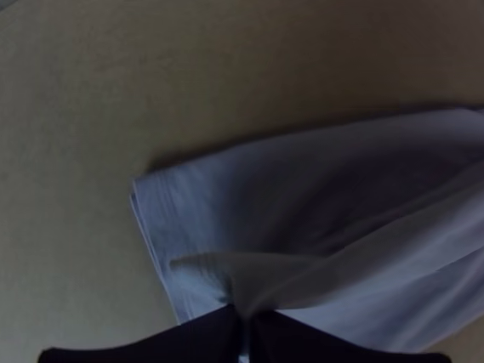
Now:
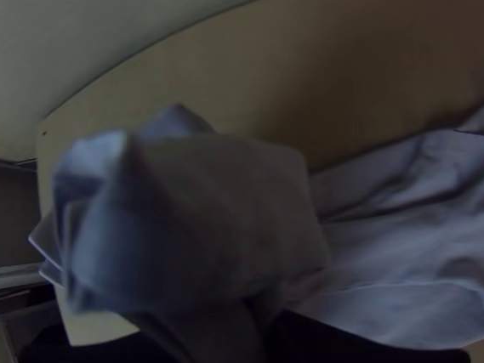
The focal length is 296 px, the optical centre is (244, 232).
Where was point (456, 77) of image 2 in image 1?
[410, 47]
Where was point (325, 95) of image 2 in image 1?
[255, 39]
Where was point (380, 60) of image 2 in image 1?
[326, 13]
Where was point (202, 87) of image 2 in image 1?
[97, 25]
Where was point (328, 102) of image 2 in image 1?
[258, 47]
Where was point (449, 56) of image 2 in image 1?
[403, 25]
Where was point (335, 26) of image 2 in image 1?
out of view
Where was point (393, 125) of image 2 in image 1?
[339, 83]
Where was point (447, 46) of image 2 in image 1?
[402, 16]
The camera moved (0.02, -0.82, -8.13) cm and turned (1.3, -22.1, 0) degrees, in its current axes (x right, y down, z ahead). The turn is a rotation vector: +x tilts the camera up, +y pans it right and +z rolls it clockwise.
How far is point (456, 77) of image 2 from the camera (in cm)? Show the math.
Match in image 1: (410, 47)
Lens distortion: too large to triangulate
Estimated depth ≈ 21.2 cm
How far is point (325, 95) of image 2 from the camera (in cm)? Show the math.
Match in image 1: (255, 39)
Lens distortion: too large to triangulate
Estimated depth ≈ 25.3 cm
